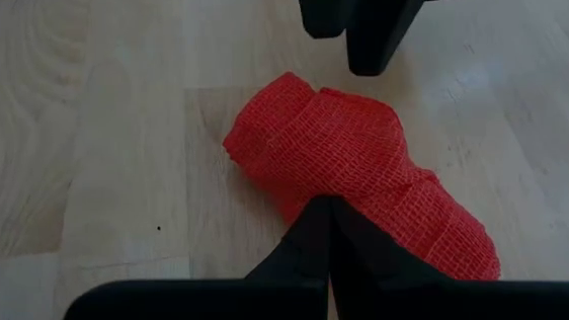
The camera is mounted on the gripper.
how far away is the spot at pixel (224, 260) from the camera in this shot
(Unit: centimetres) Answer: 12.3 cm
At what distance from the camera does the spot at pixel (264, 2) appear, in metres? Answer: 0.183 m
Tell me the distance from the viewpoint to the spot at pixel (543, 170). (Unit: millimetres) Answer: 166 mm
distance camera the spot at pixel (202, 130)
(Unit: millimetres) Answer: 144 mm
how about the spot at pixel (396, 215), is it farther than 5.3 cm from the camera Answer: yep
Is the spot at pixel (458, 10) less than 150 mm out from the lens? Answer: nope
